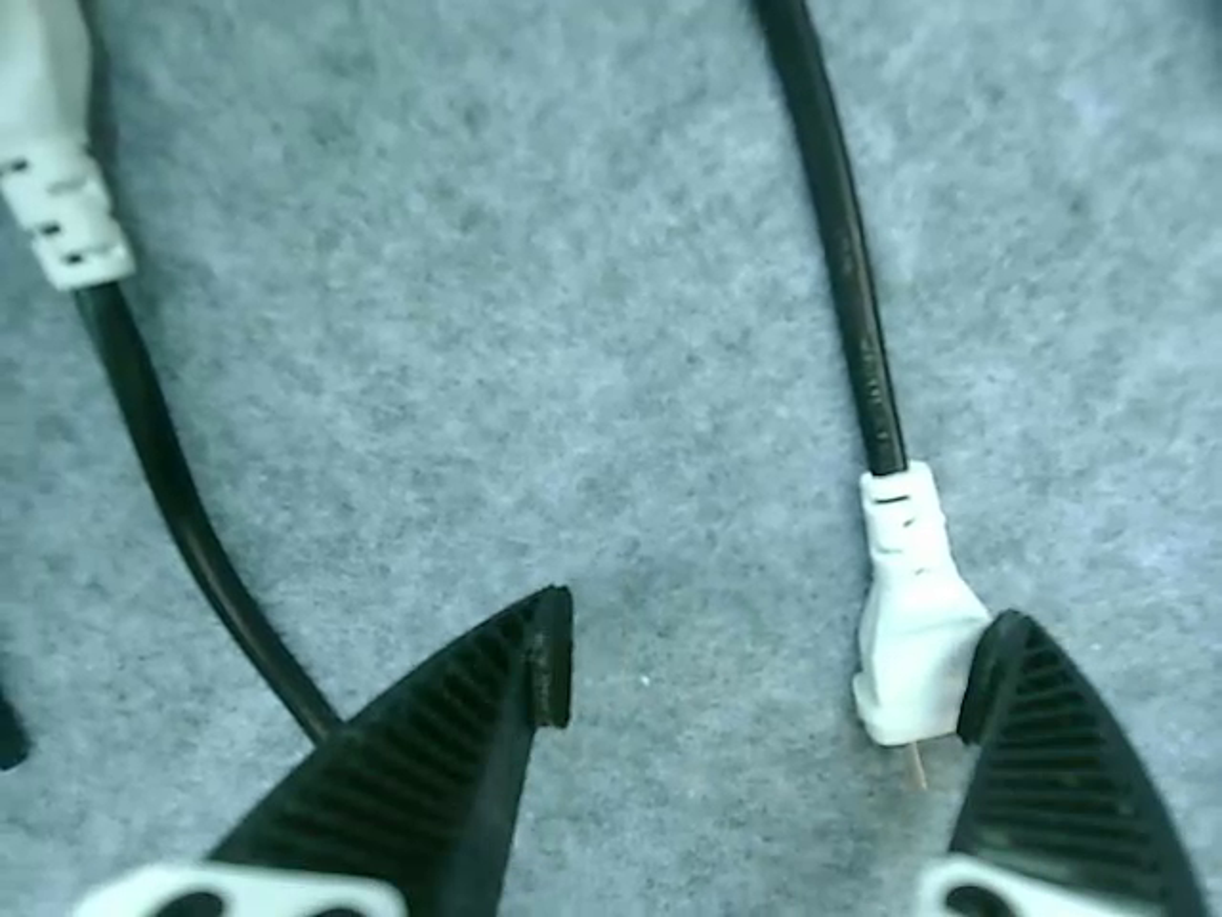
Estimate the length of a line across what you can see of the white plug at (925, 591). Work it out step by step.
True size ≈ 4.0 cm
Opposite edges: (921, 739), (929, 466)
Apparent size = sqrt((929 - 921)^2 + (739 - 466)^2) = 273 px
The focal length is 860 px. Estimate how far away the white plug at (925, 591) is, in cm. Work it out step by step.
Distance = focal length * true size / apparent size = 860 * 4.0 / 273 = 12.6 cm
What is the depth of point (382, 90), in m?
0.108
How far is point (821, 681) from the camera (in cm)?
13.8
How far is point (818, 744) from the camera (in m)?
0.142
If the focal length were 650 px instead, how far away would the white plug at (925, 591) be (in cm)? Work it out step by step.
Distance = focal length * true size / apparent size = 650 * 4.0 / 273 = 9.5 cm
